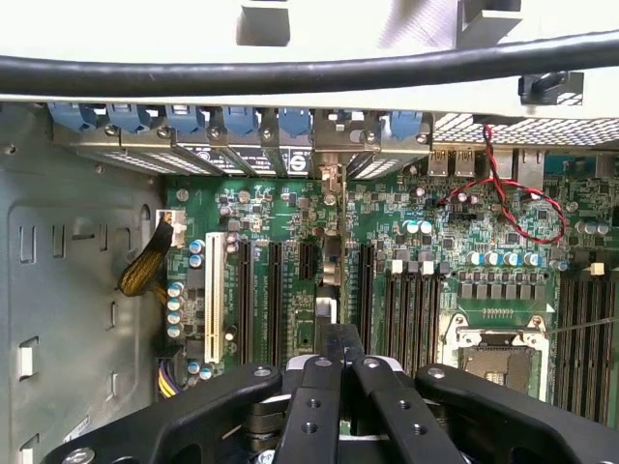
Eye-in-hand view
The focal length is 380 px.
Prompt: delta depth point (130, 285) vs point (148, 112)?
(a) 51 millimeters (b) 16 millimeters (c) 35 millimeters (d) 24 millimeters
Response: (a)

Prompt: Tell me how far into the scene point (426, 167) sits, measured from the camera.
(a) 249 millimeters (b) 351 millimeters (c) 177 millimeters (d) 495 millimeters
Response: (a)

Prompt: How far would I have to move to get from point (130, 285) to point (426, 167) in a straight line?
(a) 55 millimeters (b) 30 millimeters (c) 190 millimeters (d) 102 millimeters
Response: (c)

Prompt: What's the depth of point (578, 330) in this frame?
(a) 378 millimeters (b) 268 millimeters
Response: (b)

